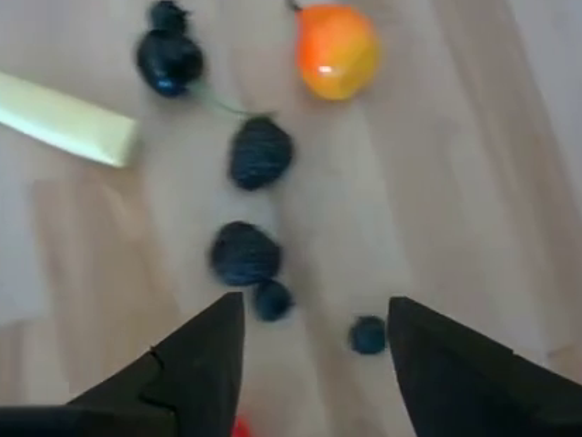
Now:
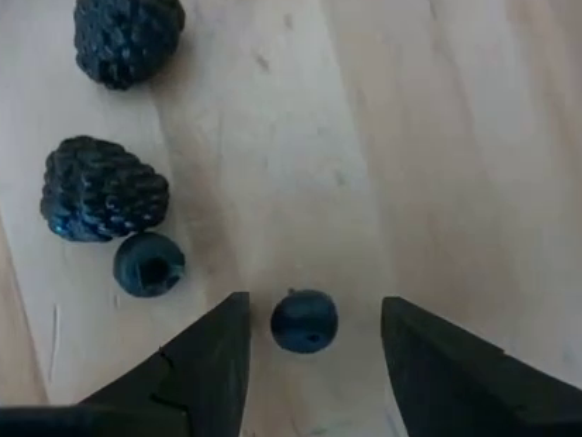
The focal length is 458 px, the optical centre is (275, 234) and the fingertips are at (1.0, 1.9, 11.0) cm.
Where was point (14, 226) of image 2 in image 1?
[179, 277]
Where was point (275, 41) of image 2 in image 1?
[343, 159]
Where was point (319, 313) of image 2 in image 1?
[376, 330]
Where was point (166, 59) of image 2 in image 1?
[282, 172]
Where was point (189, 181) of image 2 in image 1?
[292, 246]
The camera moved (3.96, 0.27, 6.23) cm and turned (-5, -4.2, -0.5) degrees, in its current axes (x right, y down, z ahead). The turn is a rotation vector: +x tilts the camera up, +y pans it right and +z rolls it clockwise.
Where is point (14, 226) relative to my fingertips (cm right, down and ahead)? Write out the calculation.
Match in image 1: (179, 277)
Lens distortion: small
With the camera's turn undone = (179, 277) rotated by (5, 4.2, 0.5) degrees = (214, 236)
Disparity in x = 214 - 14 = 200 px
Pixels from centre = 214 - 275 = -61 px
Depth = (focal length * move right - pixels from centre * move ahead) / disparity = (458 * 3.96 - (-61) * 6.23) / 200 = (1813.68 - (-380.03)) / 200 = 2193.71 / 200 = 11.0 cm
Right of the camera = (x - centre x) * depth / focal length = (14 - 275) * 11.0 / 458 = -6.3 cm
Down from the camera = (y - centre y) * depth / focal length = (226 - 234) * 11.0 / 458 = -0.2 cm
Offset = (right, down, depth) - fingertips = (-6.3, -0.2, 11.0) - (1.0, 1.9, 11.0) = (-7.3, -2.1, 0.0) cm
Would closing now pinch that exact spot? no
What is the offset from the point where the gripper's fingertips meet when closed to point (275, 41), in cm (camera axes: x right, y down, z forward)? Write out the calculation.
Match in image 1: (343, 159)
Lens distortion: small
With the camera's turn undone = (343, 159) rotated by (5, 4.2, 0.5) degrees = (380, 117)
Disparity in x = 380 - 275 = 105 px
Pixels from centre = 380 - 275 = 105 px
Depth = (focal length * move right - pixels from centre * move ahead) / disparity = (458 * 3.96 - 105 * 6.23) / 105 = (1813.68 - 654.15) / 105 = 1159.53 / 105 = 11.0 cm
Right of the camera = (x - centre x) * depth / focal length = (275 - 275) * 11.0 / 458 = 0.0 cm
Down from the camera = (y - centre y) * depth / focal length = (41 - 234) * 11.0 / 458 = -4.6 cm
Offset = (right, down, depth) - fingertips = (0.0, -4.6, 11.0) - (1.0, 1.9, 11.0) = (-1.0, -6.5, 0.0) cm
Would closing now pinch that exact spot? no
